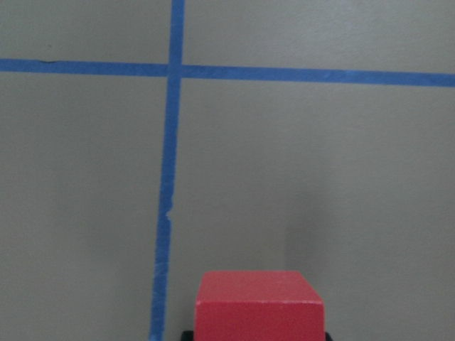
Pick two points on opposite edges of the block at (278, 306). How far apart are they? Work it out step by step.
Actual size ≈ 5.1 cm
Opposite edges: (196, 306), (323, 306)
Apparent size = 323 - 196 = 127 px
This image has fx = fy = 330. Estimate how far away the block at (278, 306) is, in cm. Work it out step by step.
Depth = focal length × actual size / apparent size = 330 × 5.1 / 127 = 13.3 cm
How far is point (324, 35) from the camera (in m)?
0.236
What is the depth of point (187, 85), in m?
0.235
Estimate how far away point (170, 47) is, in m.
0.238
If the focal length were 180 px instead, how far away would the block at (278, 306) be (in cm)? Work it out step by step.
Depth = focal length × actual size / apparent size = 180 × 5.1 / 127 = 7.2 cm
